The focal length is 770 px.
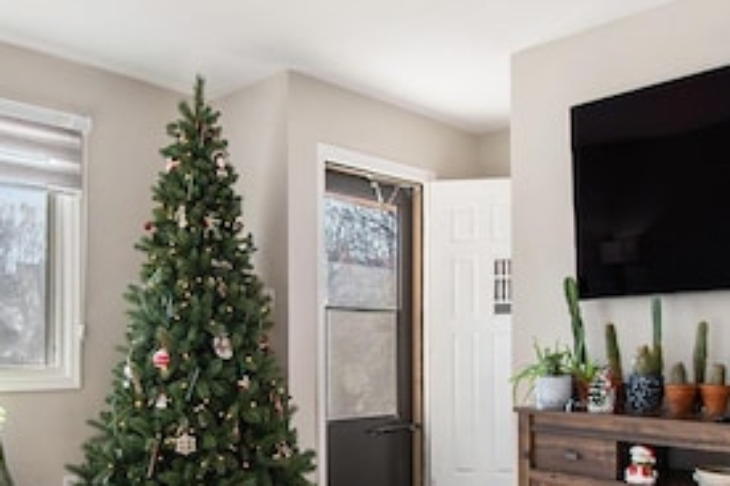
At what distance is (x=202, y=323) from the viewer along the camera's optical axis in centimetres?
338

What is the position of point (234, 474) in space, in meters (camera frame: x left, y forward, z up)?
(0.59, 3.30, -1.04)

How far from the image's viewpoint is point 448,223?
4.69 m

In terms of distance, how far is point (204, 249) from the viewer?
11.5 ft

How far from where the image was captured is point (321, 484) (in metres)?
3.93

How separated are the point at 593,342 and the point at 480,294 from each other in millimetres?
1265

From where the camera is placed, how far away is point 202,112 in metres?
3.65

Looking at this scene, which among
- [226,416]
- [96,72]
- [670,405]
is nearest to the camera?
[670,405]

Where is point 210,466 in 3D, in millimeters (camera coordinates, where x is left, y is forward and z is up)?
(681, 3234, -987)

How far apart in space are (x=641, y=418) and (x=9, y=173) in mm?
2930

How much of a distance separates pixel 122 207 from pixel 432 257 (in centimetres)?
182

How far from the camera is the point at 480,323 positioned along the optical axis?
15.0 ft

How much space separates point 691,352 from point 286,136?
7.08 ft

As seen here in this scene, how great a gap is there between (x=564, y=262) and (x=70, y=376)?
7.95ft

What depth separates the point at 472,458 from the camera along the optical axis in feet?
14.5

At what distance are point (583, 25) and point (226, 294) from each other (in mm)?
1933

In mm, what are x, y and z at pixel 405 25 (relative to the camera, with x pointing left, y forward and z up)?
(-167, 3561, 917)

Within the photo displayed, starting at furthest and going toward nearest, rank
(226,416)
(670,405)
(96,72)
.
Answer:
(96,72) > (226,416) > (670,405)

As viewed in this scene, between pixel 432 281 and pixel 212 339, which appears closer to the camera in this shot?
pixel 212 339

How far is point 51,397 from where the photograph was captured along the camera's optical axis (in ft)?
11.8

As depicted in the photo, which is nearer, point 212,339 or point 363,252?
point 212,339

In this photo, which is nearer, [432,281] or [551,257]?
[551,257]

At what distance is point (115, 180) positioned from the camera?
401cm
